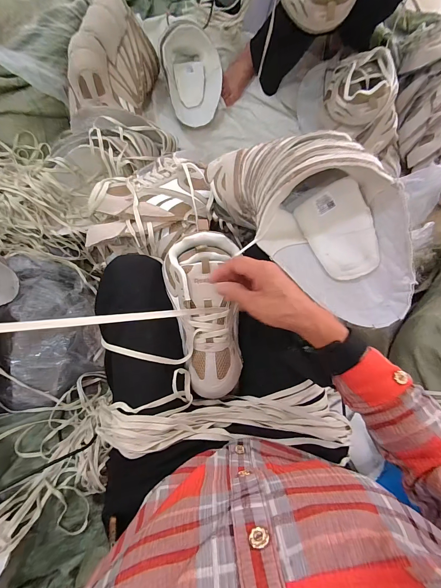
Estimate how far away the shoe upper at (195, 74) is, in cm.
84.5
